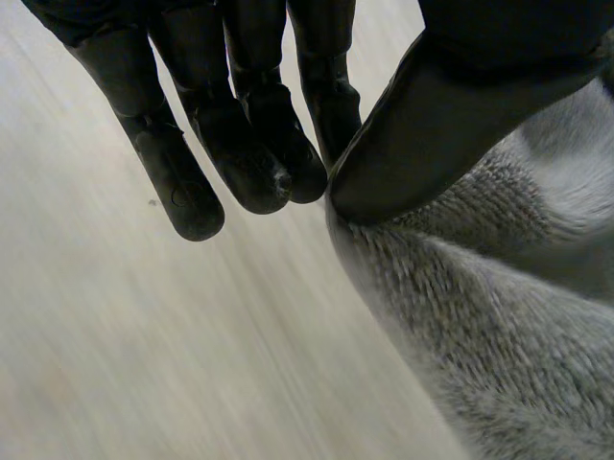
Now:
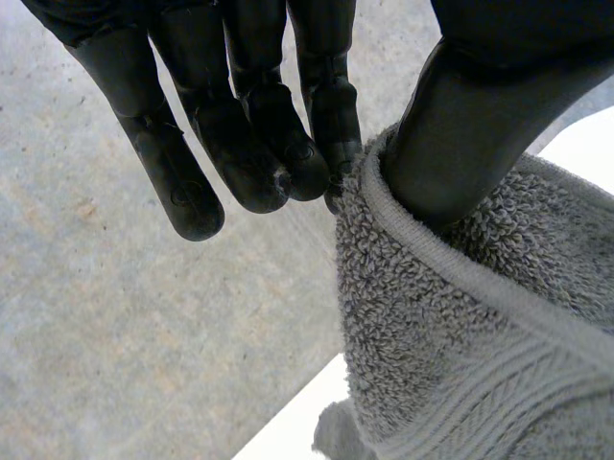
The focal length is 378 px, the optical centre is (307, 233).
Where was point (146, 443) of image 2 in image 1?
out of view
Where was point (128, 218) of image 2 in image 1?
[87, 373]
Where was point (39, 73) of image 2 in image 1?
[46, 195]
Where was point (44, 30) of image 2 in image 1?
[68, 155]
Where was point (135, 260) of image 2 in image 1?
[78, 431]
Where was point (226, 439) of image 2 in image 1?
out of view
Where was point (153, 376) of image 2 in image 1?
out of view
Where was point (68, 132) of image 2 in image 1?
[53, 262]
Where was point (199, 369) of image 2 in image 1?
out of view
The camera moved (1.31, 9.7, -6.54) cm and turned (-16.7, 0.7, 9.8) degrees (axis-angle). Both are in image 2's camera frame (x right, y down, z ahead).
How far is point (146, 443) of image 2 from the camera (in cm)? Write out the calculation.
Same point in image 1: out of view, so can't triangulate
Depth ≈ 51.5 cm
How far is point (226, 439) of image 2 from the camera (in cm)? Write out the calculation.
Same point in image 1: out of view, so can't triangulate
Depth ≈ 54.9 cm
